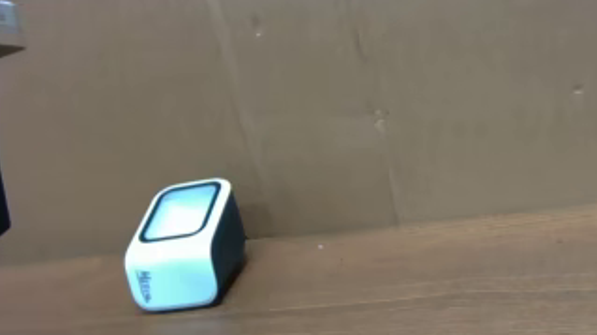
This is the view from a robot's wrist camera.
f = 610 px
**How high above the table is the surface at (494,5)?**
20 cm

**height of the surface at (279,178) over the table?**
7 cm

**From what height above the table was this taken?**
26 cm

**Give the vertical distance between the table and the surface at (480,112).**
11 cm

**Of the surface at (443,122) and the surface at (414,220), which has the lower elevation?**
the surface at (414,220)

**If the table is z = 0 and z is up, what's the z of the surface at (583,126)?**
8 cm

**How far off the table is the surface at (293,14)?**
23 cm

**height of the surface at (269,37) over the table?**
21 cm

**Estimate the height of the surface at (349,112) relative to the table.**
13 cm

